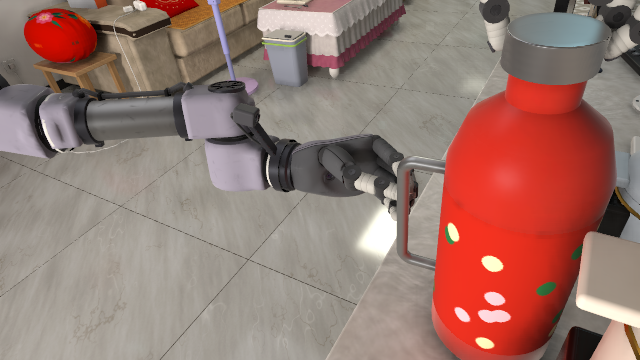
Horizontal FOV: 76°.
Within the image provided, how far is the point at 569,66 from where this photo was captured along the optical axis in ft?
0.802

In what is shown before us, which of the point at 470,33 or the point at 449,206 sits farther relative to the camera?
the point at 470,33

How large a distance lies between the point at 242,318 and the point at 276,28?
82.86 inches

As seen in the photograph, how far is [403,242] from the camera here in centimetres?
43.3

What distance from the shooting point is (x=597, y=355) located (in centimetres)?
29.1

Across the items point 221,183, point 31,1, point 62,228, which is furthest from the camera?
point 31,1

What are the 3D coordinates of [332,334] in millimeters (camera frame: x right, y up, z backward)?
(41, -505, -1348)

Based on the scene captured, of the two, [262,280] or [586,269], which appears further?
[262,280]

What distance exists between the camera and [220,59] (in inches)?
125.56

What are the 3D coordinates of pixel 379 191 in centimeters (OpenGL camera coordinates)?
(6.2, -1.2, -42.6)

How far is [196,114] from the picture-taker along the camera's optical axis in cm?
47.2

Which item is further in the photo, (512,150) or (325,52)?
(325,52)

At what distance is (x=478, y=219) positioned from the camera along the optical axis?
1.009 feet

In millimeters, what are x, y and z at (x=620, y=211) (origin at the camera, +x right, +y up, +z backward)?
(331, -35, -454)

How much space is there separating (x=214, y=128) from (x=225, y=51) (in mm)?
2455

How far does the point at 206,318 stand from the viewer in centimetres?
144.9

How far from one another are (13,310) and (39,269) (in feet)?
0.657

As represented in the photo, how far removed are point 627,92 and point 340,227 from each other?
3.684ft

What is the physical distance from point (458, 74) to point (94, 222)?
2.331m

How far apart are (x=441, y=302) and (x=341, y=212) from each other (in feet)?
4.593

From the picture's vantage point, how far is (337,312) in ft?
4.630

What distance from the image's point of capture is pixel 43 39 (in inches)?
94.25

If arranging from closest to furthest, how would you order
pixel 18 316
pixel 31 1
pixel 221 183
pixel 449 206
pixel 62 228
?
1. pixel 449 206
2. pixel 221 183
3. pixel 18 316
4. pixel 62 228
5. pixel 31 1
